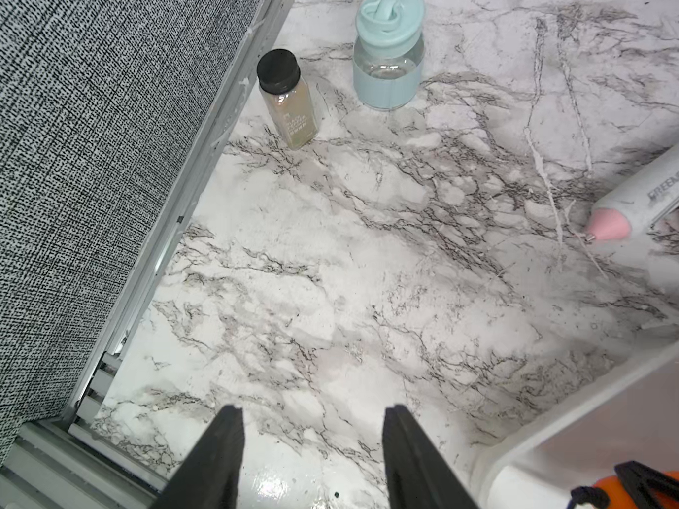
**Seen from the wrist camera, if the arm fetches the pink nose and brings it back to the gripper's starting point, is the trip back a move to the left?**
yes

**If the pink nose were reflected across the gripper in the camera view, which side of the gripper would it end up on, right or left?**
left

